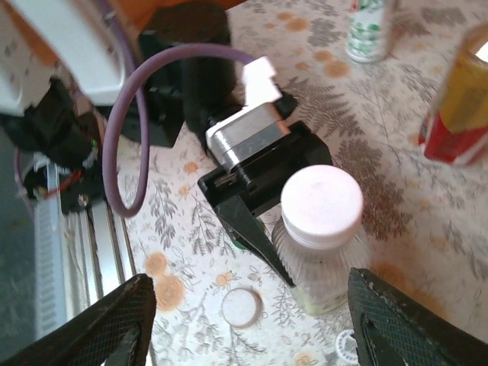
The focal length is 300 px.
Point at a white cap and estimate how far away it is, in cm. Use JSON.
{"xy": [321, 196], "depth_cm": 14.1}
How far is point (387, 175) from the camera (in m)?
0.362
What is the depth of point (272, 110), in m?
0.174
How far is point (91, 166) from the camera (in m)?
0.452
